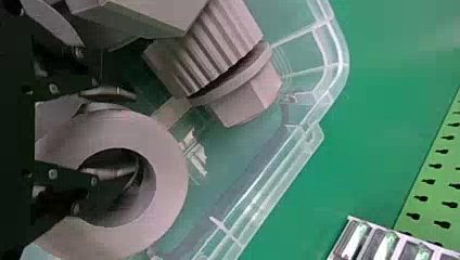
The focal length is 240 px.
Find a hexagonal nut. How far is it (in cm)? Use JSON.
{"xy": [240, 106], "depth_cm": 22.0}
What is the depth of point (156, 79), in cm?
25.8
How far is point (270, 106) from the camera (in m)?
0.232
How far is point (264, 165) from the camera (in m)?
0.168
